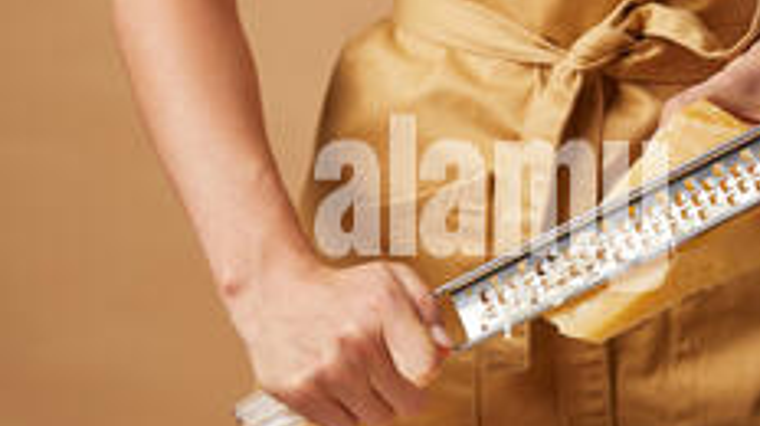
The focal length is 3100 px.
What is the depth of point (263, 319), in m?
1.89
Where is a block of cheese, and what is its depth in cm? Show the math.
Position in the image: (696, 253)
Edges: (601, 342), (748, 126)
Size in the image = √((748 − 601)² + (342 − 126)²) = 261 px
Actual size ≈ 14.8 cm
Depth = focal length × actual size / size in the image = 3100 × 14.8 / 261 = 175.8 cm
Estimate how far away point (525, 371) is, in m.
2.00
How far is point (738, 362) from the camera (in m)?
2.01
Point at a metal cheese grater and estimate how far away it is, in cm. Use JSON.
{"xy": [656, 221], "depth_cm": 170.6}
